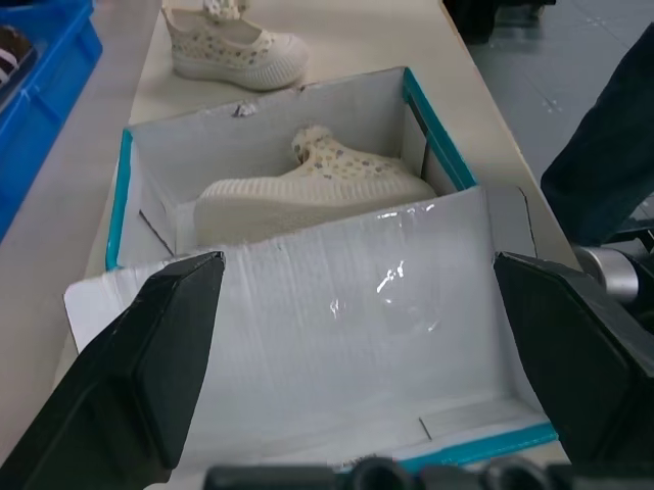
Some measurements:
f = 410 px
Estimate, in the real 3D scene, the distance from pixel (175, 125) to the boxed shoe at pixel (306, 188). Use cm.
Just about 11.2 centimetres.

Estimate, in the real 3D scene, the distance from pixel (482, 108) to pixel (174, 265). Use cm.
Just about 39.0 centimetres.

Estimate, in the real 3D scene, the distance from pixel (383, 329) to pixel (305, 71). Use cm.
Just about 34.2 centimetres.

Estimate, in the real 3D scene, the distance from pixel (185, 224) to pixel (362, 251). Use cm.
Just about 18.5 centimetres.

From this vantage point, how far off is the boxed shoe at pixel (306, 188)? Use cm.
It's roughly 26.7 centimetres from the lens.

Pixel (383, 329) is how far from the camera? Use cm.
The camera is 21.8 centimetres from pixel (383, 329).

